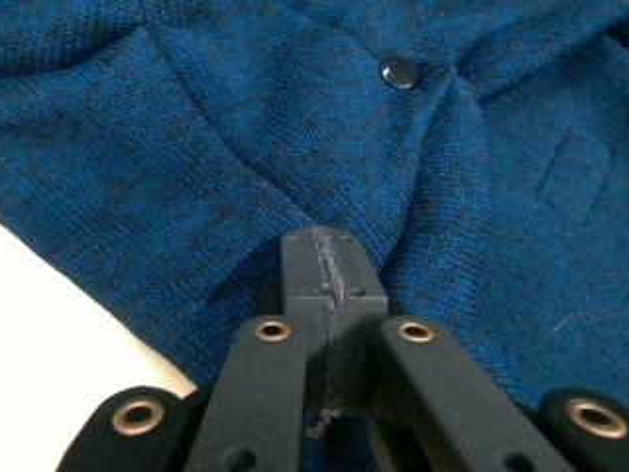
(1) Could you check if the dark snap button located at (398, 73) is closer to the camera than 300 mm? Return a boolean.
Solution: True
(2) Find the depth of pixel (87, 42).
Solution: Approximately 119 mm
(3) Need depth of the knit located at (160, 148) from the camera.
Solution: Approximately 117 mm
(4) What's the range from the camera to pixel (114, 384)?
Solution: Approximately 98 mm
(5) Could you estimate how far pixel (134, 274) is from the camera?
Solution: Approximately 106 mm
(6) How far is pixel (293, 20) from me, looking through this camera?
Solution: Approximately 142 mm
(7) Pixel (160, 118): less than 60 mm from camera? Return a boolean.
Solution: False
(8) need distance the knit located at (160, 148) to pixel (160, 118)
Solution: Approximately 9 mm
